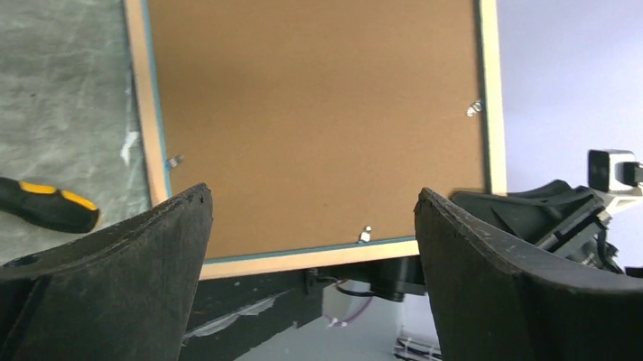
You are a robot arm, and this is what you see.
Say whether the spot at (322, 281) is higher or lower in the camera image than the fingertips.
lower
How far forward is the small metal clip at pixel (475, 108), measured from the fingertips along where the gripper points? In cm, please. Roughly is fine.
19 centimeters
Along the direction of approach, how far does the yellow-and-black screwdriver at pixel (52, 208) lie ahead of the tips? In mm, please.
58 millimeters
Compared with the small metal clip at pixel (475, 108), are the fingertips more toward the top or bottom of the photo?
bottom
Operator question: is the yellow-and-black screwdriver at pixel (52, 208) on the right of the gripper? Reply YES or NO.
NO
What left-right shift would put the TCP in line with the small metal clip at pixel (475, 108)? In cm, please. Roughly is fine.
right: 14 centimeters
